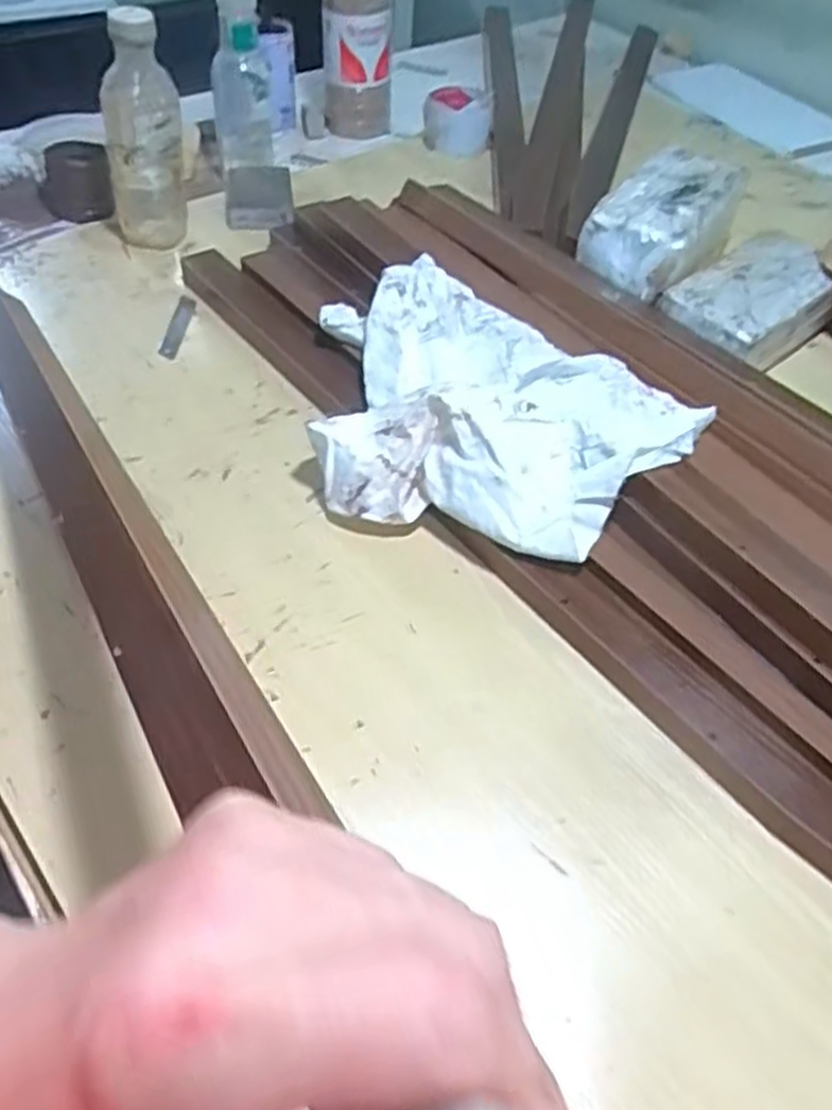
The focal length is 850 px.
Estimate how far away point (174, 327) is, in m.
0.79
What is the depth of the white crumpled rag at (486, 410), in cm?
66.7
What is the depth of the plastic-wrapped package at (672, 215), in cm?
85.3
